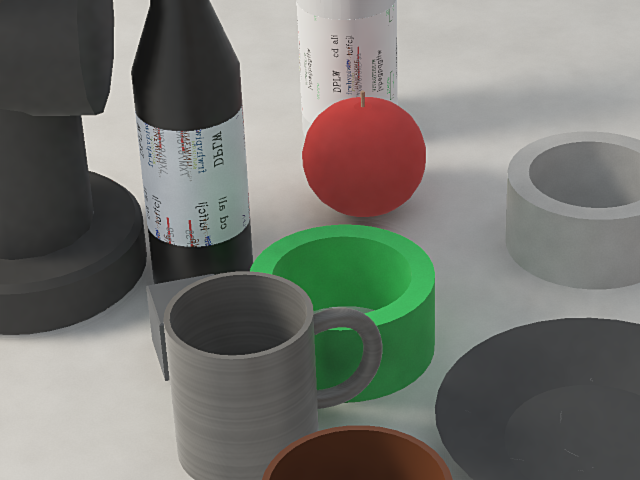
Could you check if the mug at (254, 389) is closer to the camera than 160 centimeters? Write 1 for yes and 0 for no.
1

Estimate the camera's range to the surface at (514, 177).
98.1 centimeters from the camera.

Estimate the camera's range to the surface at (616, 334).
89.7 centimeters.

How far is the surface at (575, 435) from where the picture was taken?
It's roughly 85.1 centimeters from the lens.

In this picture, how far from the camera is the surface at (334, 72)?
107.7 centimeters from the camera.

